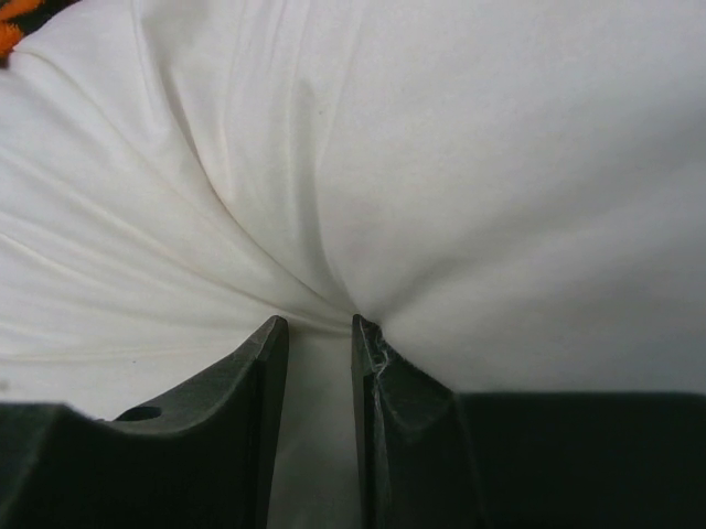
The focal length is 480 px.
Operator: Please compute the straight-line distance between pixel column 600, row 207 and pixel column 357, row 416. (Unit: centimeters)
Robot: 7.4 centimeters
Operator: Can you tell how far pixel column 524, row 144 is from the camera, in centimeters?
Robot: 11.3 centimeters
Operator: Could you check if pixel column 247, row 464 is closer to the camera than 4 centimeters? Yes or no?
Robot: no
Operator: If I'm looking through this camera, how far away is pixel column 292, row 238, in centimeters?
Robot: 13.2 centimeters
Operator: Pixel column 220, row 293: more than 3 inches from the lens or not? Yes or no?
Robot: yes
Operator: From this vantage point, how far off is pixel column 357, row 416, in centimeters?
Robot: 11.7 centimeters
